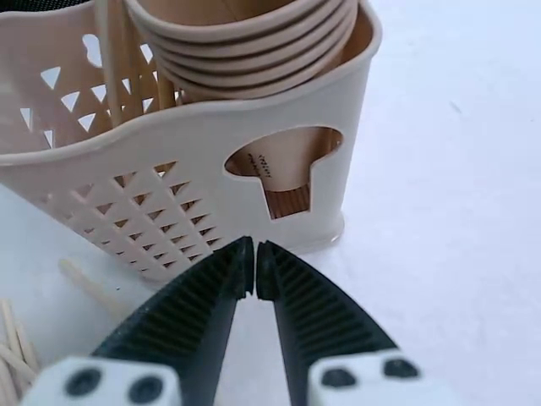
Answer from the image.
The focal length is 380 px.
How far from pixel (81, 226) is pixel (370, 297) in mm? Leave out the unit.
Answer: 173
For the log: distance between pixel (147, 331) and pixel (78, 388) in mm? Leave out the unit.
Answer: 20
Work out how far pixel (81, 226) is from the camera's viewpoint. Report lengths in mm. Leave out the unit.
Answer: 171
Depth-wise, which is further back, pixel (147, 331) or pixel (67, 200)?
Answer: pixel (67, 200)
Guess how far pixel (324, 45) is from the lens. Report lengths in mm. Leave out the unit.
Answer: 112
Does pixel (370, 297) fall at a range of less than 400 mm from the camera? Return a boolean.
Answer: True
